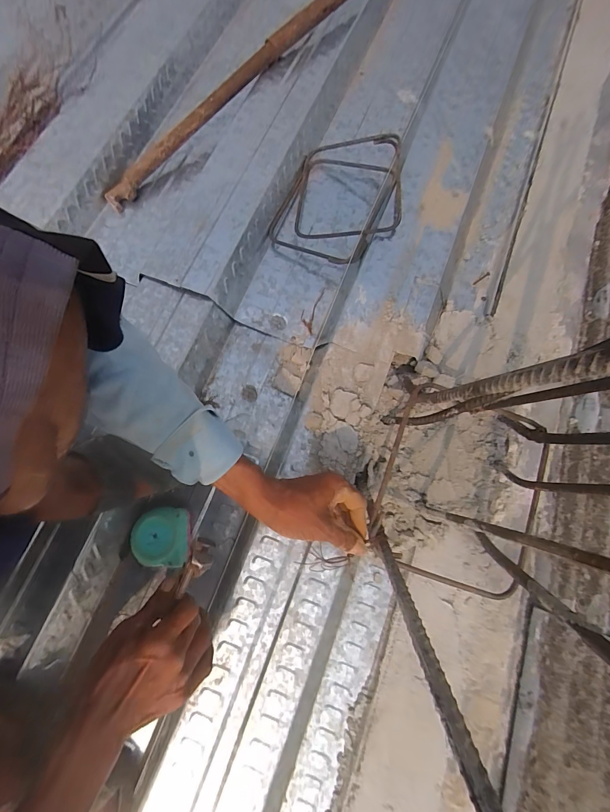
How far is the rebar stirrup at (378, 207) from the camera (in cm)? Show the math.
Opposite edges: (271, 220), (401, 220)
Real size ≈ 23.5 cm
Apparent size = 401 − 271 = 130 px
Focal length ≈ 350 px
Depth = focal length × real size ÷ apparent size = 350 × 23.5 ÷ 130 = 63.3 cm
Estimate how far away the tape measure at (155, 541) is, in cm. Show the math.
Opposite edges: (159, 506), (159, 568)
Real size ≈ 8.7 cm
Apparent size = 568 − 506 = 62 px
Depth = focal length × real size ÷ apparent size = 350 × 8.7 ÷ 62 = 49.1 cm
